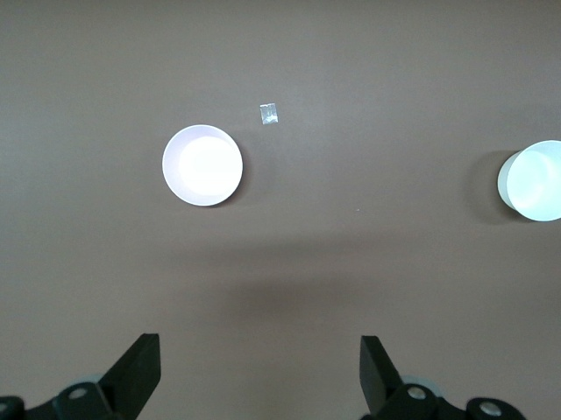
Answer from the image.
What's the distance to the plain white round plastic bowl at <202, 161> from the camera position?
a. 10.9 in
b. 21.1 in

b. 21.1 in

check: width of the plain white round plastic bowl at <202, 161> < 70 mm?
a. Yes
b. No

b. No

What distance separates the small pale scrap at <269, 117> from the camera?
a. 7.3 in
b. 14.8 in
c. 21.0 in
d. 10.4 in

c. 21.0 in

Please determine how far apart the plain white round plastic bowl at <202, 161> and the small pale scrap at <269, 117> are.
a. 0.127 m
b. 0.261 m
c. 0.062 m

a. 0.127 m

